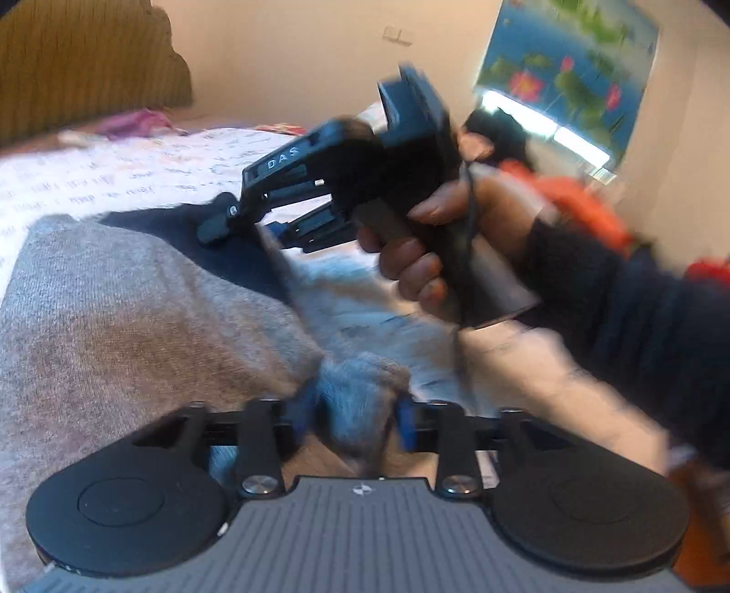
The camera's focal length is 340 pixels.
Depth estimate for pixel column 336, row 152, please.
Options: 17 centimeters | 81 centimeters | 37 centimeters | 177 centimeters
17 centimeters
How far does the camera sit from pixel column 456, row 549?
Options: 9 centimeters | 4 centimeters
4 centimeters
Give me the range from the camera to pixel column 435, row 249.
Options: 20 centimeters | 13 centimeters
20 centimeters
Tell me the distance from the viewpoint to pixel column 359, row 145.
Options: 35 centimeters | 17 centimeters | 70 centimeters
17 centimeters
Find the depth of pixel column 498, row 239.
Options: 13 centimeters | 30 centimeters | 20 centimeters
20 centimeters
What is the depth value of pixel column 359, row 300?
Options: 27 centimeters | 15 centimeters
27 centimeters
